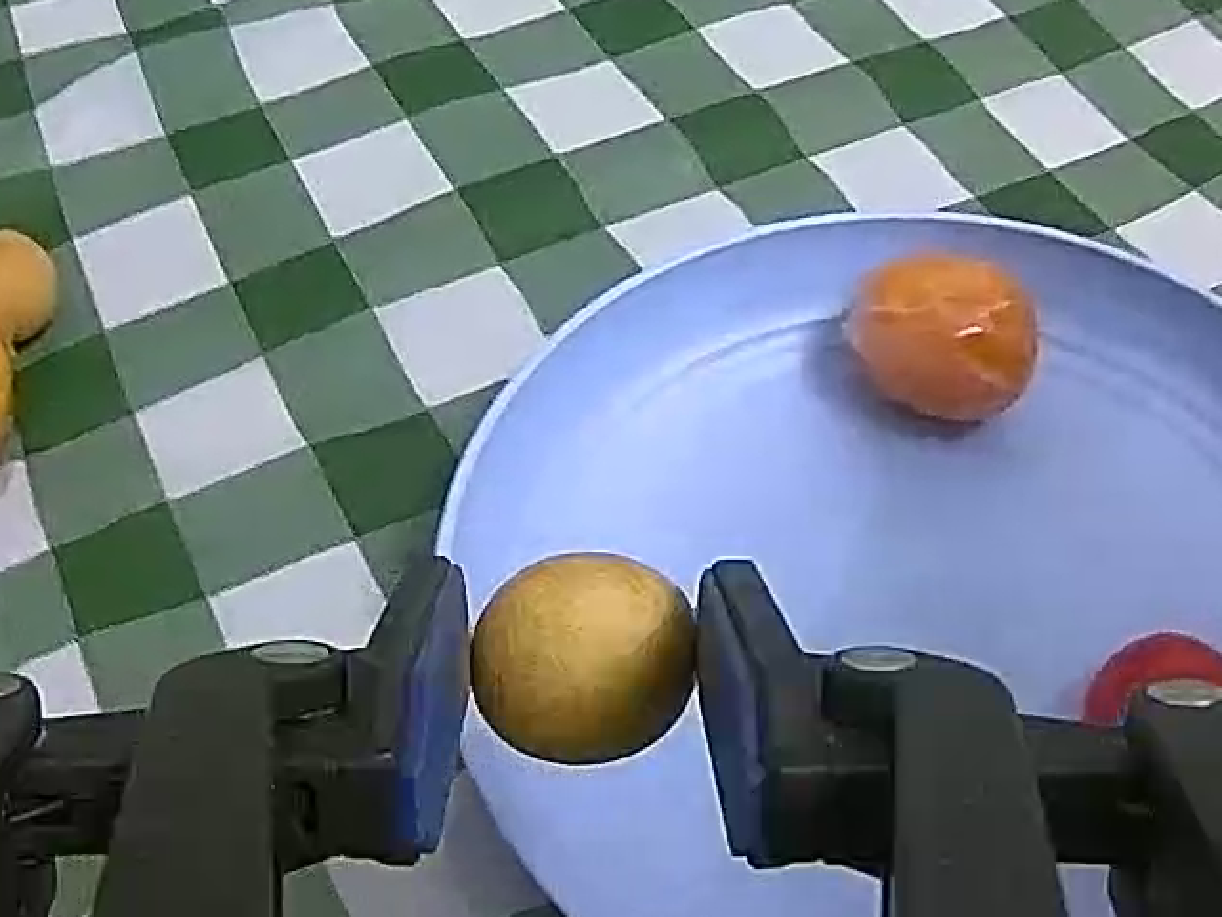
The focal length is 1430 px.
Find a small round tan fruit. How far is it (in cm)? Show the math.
Position in the image: (583, 661)
Edge pixels: (582, 554), (582, 765)
Size in the image = 765 − 554 = 211 px
Real size ≈ 2.2 cm
Distance from the camera = focal length × real size / size in the image = 1430 × 2.2 / 211 = 14.9 cm
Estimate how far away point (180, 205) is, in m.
0.357
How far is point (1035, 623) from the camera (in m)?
0.269
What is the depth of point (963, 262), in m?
0.304
